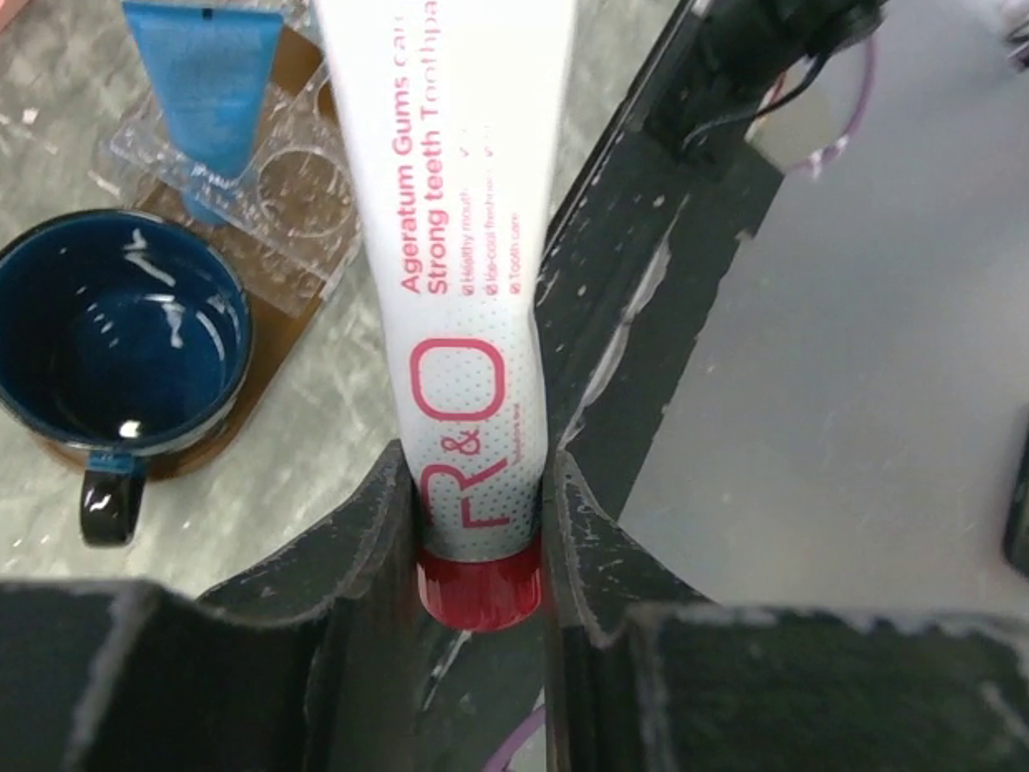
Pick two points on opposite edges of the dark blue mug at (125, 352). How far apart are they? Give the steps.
Actual size ≈ 9.2 cm
Edge pixels: (43, 222), (185, 447)
Size in the image = sqrt((185 - 43)^2 + (447 - 222)^2) = 266 px
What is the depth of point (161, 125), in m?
0.273
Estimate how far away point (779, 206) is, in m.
0.525
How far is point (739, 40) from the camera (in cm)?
47.8
